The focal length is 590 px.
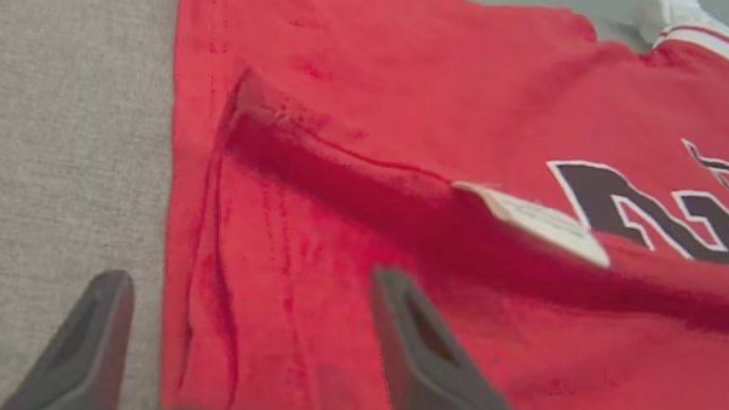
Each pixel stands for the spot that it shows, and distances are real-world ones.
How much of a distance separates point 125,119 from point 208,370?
86mm

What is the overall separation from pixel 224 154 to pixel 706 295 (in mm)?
141

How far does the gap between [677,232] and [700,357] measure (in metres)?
0.056

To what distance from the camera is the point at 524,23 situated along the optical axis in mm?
285

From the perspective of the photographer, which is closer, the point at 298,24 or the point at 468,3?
the point at 298,24

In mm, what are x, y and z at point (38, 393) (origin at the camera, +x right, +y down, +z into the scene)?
(-42, 24, 69)

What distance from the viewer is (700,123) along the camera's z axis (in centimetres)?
29.4

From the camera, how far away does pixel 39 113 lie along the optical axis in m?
0.157

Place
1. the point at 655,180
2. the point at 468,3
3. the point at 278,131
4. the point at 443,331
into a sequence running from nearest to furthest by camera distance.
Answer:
the point at 443,331
the point at 278,131
the point at 655,180
the point at 468,3

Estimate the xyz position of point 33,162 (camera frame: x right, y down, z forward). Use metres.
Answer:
(-0.087, -0.012, 0.146)

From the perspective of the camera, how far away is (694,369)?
0.591 ft

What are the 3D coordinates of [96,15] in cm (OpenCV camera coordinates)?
(-9.2, -6.6, 19.6)

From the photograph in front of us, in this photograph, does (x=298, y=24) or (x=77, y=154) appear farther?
(x=298, y=24)

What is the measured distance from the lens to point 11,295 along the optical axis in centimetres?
12.1

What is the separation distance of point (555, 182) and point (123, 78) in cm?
15.1

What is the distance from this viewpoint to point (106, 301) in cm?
8.8

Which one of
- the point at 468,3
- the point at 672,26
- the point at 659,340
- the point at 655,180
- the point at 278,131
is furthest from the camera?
the point at 672,26

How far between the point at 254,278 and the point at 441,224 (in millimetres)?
52

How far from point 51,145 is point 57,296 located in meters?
0.048

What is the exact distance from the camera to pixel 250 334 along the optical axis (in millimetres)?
125

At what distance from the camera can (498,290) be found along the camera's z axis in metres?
0.168

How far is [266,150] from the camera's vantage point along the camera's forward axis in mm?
150
